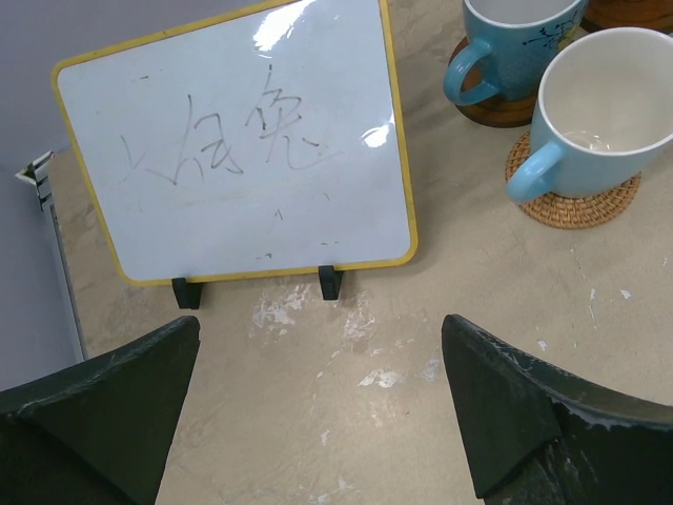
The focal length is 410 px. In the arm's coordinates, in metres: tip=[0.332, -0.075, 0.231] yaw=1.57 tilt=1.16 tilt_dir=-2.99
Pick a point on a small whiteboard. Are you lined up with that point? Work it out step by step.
Small whiteboard: at (243, 147)
Where the gripper would land, going straight down: (412, 358)
Offset right in the picture ≈ -0.115 m
Offset up in the picture ≈ 0.165 m
Picture right, in the arm's axes = (cos(yaw), sin(yaw)) = (cos(1.57), sin(1.57)) = (0.001, 1.000)
Picture up, in the arm's axes = (-sin(yaw), cos(yaw)) = (-1.000, 0.001)
Move = offset right * picture right + offset up * picture up = -0.115 * (0.001, 1.000) + 0.165 * (-1.000, 0.001) = (-0.165, -0.115) m
Goal = tip + move = (0.332, -0.075) + (-0.165, -0.115) = (0.167, -0.190) m
Distance to move = sqrt((-0.165)^2 + (-0.115)^2) = 0.201 m
Lined up (within 0.02 m)? 0.201 >= 0.02, so no
